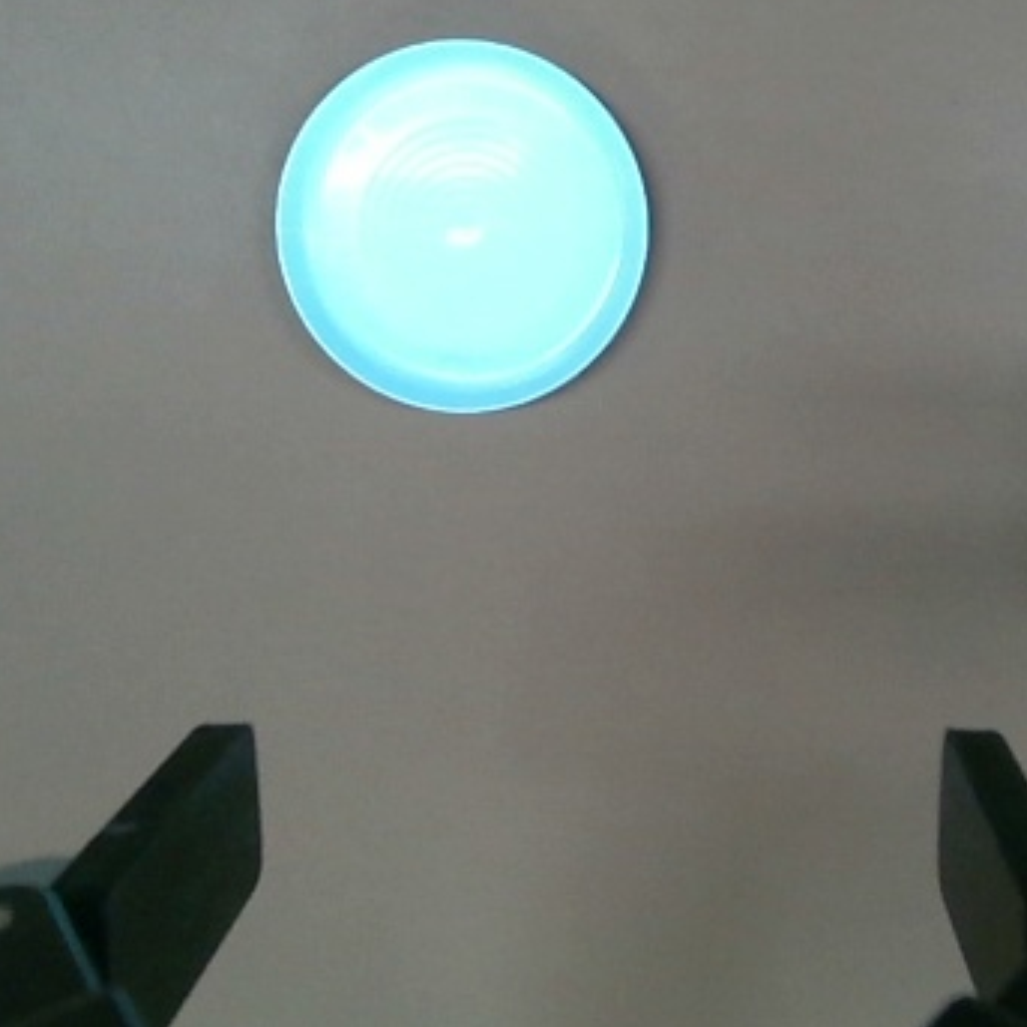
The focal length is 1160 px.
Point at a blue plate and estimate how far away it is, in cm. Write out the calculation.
Pixel: (459, 208)
Edges: (330, 94), (595, 358)
Size in the image = √((595 - 330)² + (358 - 94)²) = 374 px
Real size ≈ 18.5 cm
Distance = focal length × real size / size in the image = 1160 × 18.5 / 374 = 57.4 cm
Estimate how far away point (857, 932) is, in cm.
64.2
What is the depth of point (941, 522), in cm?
62.0
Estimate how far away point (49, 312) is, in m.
0.594
